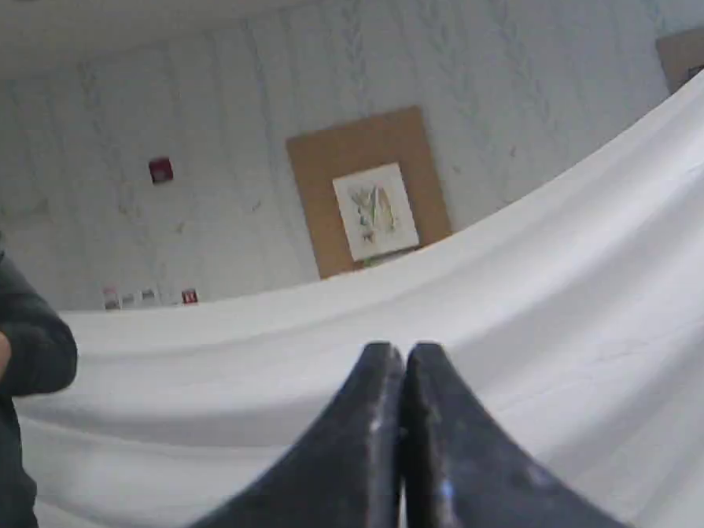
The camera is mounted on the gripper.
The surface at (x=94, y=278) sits 352.6cm from the camera.
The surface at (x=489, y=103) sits 330.3cm from the camera.
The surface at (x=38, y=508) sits 134.6cm from the camera.
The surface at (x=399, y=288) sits 120.8cm from the camera.
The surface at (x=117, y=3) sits 314.1cm from the camera.
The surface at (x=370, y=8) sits 335.9cm from the camera.
